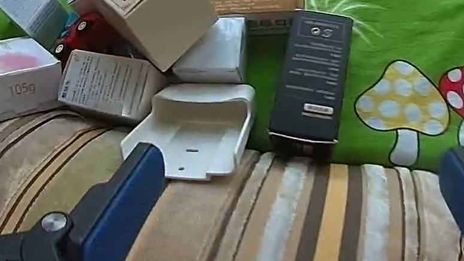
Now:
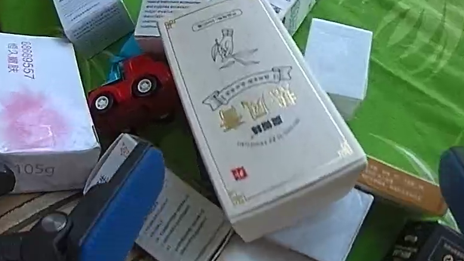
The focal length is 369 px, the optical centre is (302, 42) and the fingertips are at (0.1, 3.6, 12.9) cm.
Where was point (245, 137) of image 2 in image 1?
out of view
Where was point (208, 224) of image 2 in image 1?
[134, 71]
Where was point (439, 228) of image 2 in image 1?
[298, 13]
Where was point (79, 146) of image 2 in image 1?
[47, 64]
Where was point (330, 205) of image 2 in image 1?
[210, 29]
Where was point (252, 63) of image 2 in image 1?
out of view
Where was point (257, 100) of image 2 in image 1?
out of view
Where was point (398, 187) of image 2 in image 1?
[259, 6]
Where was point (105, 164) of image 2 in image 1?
[67, 74]
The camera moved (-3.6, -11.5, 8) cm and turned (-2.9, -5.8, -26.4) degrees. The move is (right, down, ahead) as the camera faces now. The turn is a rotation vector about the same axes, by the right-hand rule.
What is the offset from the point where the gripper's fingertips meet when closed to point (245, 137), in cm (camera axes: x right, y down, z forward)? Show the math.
In image 1: out of view, so can't triangulate
Depth ≈ 12.2 cm
Right of the camera = (x − centre x) × depth / focal length = (245 − 302) × 12.2 / 369 = -1.9 cm
Down from the camera = (y − centre y) × depth / focal length = (137 − 42) × 12.2 / 369 = 3.1 cm
Offset = (right, down, depth) − fingertips = (-1.9, 3.1, 12.2) − (0.1, 3.6, 12.9) = (-2.0, -0.5, -0.7) cm
Between the fingers? maybe
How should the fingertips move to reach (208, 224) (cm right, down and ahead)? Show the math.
In image 1: (134, 71)
Lens distortion: too large to triangulate
Depth ≈ 14.4 cm
Right of the camera ≈ -4.1 cm
Down from the camera ≈ 8.0 cm
Offset = (right, down, depth) − fingertips = (-4.1, 8.0, 14.4) − (0.1, 3.6, 12.9) = (-4.2, 4.4, 1.5) cm
Between the fingers? no
